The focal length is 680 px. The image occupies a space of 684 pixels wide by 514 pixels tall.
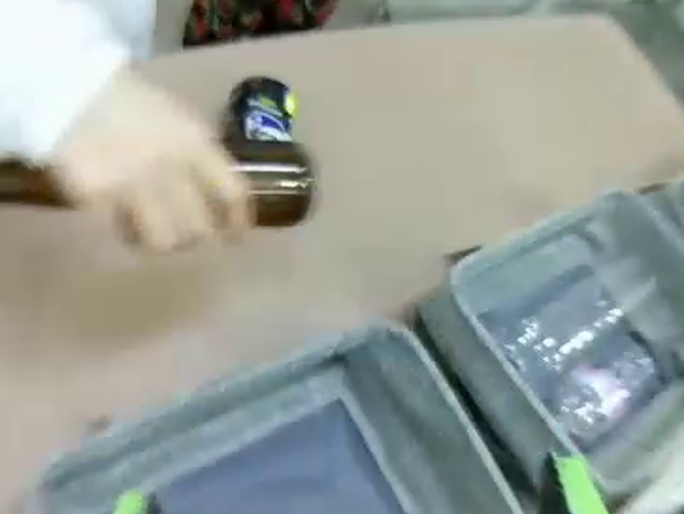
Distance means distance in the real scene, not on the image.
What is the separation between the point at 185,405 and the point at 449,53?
580 mm

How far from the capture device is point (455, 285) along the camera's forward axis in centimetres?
51.8

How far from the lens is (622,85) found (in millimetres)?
954

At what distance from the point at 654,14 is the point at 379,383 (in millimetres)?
3439

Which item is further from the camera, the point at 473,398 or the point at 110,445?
the point at 473,398

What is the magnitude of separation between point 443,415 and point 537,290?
0.775 feet

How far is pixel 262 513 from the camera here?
1.486 ft

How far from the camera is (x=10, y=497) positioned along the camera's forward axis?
0.392 metres

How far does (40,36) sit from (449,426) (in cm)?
36.9

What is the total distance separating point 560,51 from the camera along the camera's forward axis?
0.925 meters

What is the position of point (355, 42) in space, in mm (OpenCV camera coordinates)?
(16, -243, 748)

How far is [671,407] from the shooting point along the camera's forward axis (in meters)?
0.617

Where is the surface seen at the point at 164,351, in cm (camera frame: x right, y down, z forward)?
(-13.1, 6.9, 48.9)

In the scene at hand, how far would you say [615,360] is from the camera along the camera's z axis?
65.5 centimetres

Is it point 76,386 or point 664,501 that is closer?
point 76,386

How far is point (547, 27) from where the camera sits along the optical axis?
94.9 cm

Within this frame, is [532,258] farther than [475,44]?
No

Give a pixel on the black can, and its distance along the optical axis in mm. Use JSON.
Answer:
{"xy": [262, 110], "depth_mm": 578}
